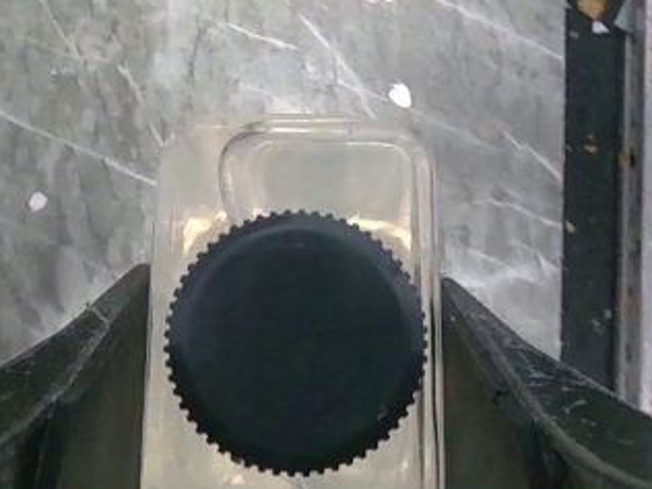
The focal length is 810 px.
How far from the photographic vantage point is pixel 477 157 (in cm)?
35.0

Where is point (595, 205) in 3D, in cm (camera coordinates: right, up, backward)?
(12.2, 1.8, -36.8)

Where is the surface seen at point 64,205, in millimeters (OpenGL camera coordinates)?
(-109, 16, -335)

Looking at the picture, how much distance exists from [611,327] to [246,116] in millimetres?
187

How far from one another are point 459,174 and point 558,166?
0.044 meters

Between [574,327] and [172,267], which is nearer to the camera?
[172,267]

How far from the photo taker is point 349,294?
0.366ft

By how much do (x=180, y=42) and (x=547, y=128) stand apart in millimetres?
164

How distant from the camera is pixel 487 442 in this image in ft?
0.344

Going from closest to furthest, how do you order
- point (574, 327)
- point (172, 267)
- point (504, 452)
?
1. point (504, 452)
2. point (172, 267)
3. point (574, 327)

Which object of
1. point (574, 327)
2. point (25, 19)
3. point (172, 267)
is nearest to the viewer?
point (172, 267)

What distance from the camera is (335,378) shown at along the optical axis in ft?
0.359

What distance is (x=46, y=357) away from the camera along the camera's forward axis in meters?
0.103

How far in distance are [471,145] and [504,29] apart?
2.15 inches

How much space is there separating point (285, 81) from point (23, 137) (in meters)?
0.113

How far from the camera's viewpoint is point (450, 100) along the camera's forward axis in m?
0.350

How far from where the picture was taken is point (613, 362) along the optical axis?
1.194ft

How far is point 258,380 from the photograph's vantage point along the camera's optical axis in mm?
109

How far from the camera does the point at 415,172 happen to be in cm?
13.1

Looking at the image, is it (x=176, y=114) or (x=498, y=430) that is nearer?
(x=498, y=430)

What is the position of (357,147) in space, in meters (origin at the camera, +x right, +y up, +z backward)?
(0.005, 0.016, -0.131)

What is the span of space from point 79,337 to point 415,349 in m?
0.046

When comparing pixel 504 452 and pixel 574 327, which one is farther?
pixel 574 327
